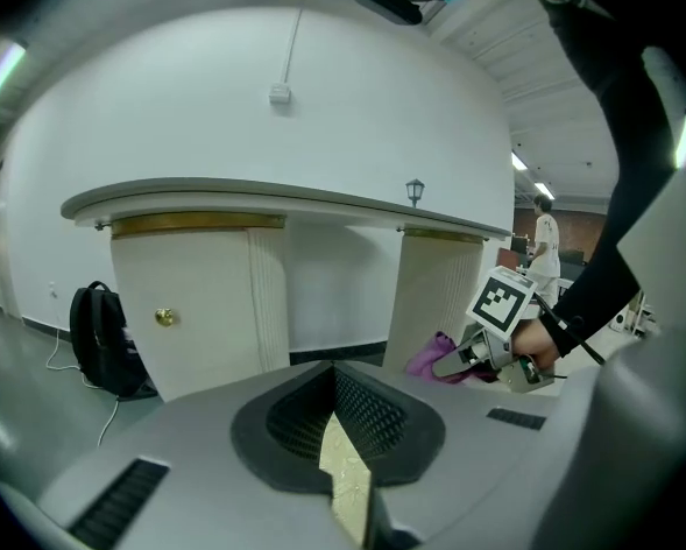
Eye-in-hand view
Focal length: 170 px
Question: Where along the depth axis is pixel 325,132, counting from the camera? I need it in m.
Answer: 0.651 m.

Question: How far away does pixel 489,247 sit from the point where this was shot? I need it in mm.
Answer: 1141 mm.

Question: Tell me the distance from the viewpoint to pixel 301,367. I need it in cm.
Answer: 9.7 cm.

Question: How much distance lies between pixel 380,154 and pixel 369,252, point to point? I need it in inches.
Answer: 19.3 in.

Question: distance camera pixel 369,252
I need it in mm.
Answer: 857 mm.

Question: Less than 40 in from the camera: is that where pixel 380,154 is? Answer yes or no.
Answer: Yes.

